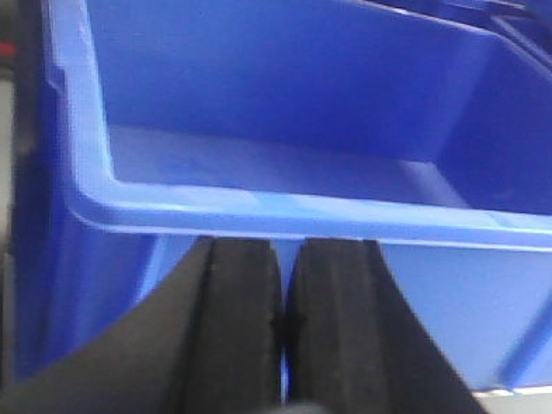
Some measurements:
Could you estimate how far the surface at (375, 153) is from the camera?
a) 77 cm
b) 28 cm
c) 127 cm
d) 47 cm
a

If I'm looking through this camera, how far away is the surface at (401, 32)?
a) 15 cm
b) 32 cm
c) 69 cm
c

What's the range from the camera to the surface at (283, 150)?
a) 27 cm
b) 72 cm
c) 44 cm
b

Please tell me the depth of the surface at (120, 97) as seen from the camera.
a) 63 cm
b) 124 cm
a

